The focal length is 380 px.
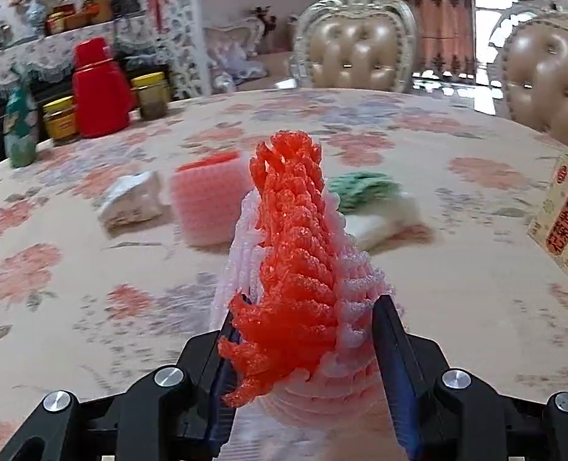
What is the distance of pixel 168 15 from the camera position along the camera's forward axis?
7.683 feet

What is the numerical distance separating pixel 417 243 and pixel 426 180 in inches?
5.41

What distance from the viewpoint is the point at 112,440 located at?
66 millimetres

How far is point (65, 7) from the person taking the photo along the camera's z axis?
6.846 feet

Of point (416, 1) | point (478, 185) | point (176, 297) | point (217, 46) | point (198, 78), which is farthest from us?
point (416, 1)

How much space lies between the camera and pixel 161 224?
40.3 centimetres

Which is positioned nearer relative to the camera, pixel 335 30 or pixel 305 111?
pixel 305 111

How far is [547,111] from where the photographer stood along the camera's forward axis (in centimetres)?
84.6

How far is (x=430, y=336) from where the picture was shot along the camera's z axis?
0.222 m

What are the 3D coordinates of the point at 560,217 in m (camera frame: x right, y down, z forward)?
(0.134, -0.005, 0.150)

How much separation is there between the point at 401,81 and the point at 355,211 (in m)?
1.107

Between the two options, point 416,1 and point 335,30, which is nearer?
point 335,30

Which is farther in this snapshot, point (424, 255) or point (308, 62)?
point (308, 62)

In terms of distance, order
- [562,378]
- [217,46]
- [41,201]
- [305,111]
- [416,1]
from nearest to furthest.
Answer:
[562,378] < [41,201] < [305,111] < [217,46] < [416,1]

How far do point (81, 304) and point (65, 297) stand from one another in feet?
0.085

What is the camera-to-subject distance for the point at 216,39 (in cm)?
319.6

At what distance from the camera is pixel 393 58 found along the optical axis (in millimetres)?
1226

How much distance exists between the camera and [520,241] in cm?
29.0

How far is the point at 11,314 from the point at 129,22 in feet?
9.100

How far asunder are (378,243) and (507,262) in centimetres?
11.3

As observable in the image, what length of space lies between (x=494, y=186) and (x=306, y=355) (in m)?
0.385

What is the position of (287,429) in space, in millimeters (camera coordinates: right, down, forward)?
(0, 105, 182)

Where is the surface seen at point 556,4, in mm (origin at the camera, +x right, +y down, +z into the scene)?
(789, -660, 751)
